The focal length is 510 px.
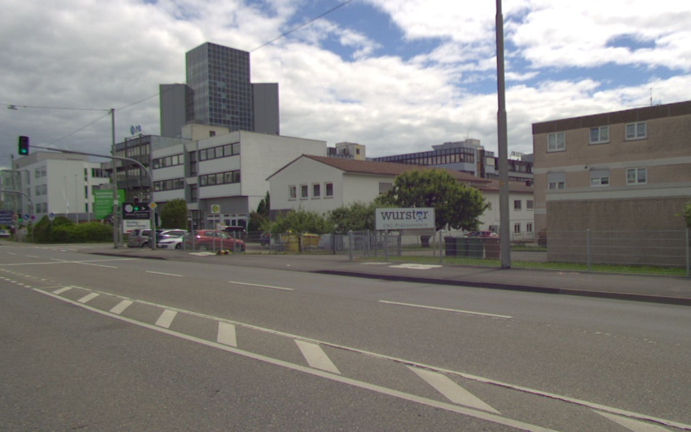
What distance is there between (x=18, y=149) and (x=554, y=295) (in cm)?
2893

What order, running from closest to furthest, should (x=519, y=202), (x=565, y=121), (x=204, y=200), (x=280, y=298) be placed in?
(x=280, y=298) < (x=565, y=121) < (x=519, y=202) < (x=204, y=200)

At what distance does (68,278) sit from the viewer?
17731 mm

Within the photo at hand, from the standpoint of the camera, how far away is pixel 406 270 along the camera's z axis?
1599 centimetres

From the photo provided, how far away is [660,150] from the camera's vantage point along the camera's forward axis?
30893 millimetres

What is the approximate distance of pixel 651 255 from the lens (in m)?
16.9

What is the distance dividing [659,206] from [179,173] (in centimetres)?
7247

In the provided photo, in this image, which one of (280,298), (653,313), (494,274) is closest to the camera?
(653,313)

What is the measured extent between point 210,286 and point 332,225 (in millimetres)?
23393

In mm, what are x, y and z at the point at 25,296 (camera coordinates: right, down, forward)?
(-7442, 1834, 12845)

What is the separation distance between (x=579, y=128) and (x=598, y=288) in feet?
90.6

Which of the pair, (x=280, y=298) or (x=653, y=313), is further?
(x=280, y=298)

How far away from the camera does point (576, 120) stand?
34829 mm

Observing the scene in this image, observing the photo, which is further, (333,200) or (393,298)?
(333,200)

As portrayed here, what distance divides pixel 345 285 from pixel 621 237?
10.7 metres

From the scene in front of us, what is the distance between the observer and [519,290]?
11.5 m

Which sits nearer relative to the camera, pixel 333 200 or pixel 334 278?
pixel 334 278

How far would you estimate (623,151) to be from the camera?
32.6m

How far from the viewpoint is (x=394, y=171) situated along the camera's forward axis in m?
53.7

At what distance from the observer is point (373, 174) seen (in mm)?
47728

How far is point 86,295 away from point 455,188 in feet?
103

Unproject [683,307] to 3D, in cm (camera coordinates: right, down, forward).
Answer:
(603, 160, 865)

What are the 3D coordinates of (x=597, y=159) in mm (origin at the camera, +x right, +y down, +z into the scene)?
(17286, -3754, 33785)
